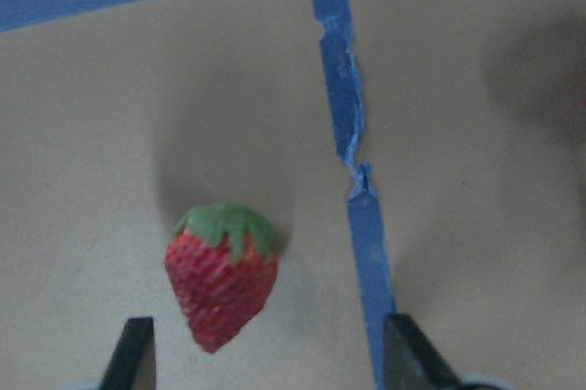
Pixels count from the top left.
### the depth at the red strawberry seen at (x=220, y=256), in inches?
Seen from the camera, the red strawberry seen at (x=220, y=256) lies at a depth of 5.9 inches.

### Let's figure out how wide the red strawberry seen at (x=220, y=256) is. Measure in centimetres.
To grasp the red strawberry seen at (x=220, y=256), the gripper must open about 3.2 centimetres.

